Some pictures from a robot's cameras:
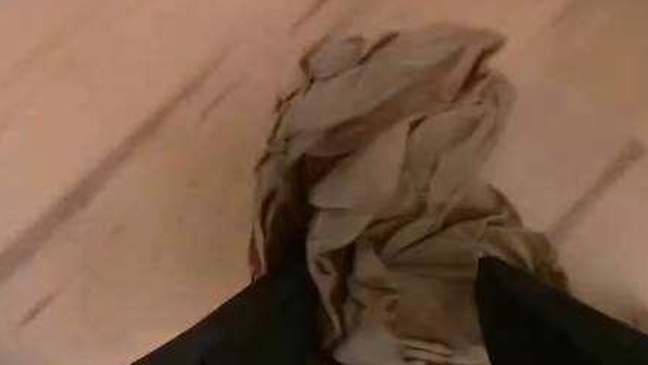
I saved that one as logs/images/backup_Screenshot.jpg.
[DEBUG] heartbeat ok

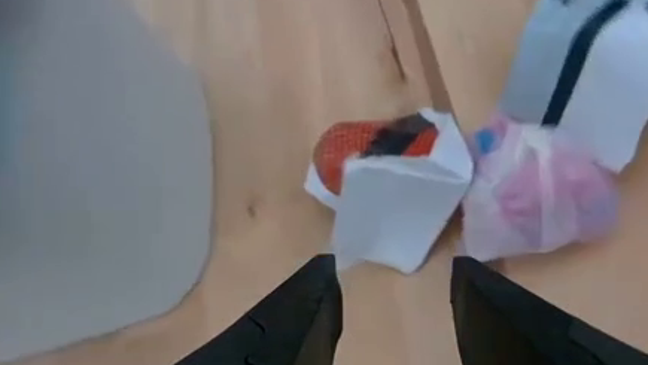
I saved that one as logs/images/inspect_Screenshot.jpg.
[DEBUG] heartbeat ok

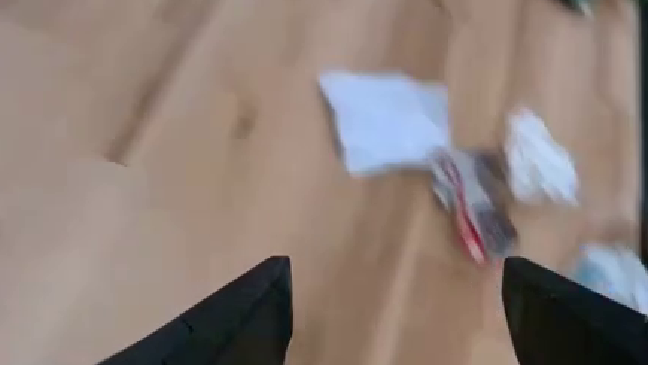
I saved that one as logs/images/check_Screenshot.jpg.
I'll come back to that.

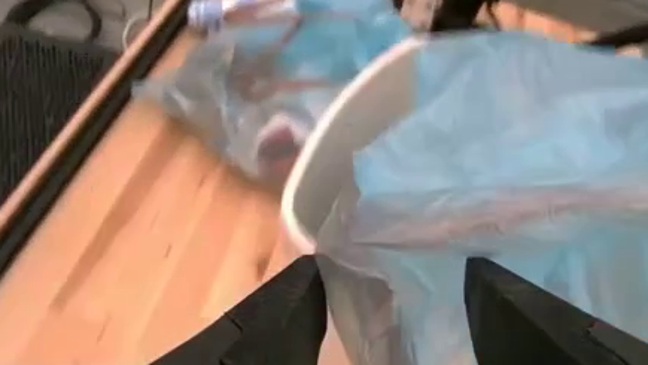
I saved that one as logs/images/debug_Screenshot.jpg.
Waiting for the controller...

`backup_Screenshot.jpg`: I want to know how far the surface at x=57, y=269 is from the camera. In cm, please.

Looks like 11.1 cm.

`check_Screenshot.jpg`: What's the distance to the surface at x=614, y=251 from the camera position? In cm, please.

Close to 33.5 cm.

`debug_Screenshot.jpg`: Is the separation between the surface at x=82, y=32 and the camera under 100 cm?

no

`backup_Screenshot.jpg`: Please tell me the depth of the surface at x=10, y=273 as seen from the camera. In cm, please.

Close to 11.0 cm.

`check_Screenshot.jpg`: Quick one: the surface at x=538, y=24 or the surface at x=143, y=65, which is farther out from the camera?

The surface at x=538, y=24 is further.

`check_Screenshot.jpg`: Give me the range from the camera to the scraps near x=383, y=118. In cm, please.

It's 33.0 cm away.

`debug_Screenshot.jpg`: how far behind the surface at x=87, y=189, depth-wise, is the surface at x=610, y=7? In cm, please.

My estimate is 177.8 cm.

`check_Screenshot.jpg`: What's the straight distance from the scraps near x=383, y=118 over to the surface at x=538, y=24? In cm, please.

~20.4 cm

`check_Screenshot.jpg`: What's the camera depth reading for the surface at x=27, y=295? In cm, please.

That's 23.4 cm.

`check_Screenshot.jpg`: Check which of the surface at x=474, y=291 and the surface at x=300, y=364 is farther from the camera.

The surface at x=474, y=291 is more distant.

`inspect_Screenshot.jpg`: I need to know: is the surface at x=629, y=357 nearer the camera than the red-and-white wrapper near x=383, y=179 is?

yes

